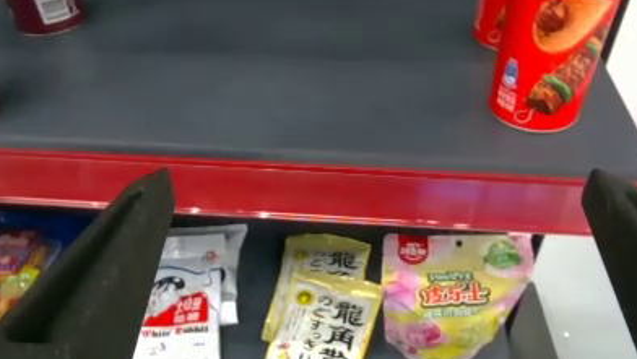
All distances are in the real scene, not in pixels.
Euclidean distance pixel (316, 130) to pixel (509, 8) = 16 centimeters
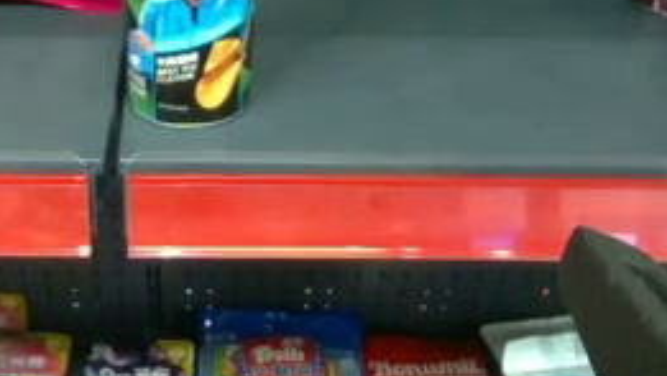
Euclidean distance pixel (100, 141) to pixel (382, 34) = 21 centimeters
